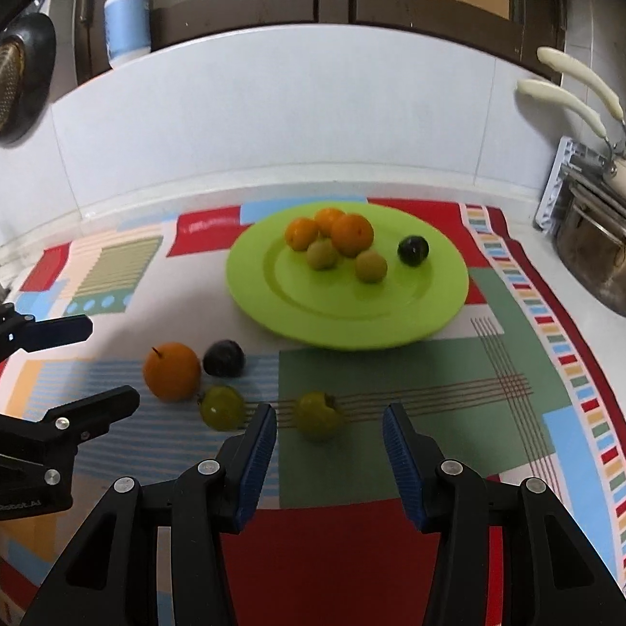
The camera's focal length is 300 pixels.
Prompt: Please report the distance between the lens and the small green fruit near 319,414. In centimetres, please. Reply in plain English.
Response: The estimated depth of the small green fruit near 319,414 from the camera is 15.5 cm.

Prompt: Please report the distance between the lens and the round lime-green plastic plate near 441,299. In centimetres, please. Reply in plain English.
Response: The estimated depth of the round lime-green plastic plate near 441,299 from the camera is 22.6 cm.

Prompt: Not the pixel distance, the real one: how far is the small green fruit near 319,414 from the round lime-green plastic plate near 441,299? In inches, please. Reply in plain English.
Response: distance from the small green fruit near 319,414 to the round lime-green plastic plate near 441,299 is roughly 5.4 in

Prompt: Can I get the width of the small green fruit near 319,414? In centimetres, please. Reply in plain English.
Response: The width across the small green fruit near 319,414 works out to 2.5 cm.

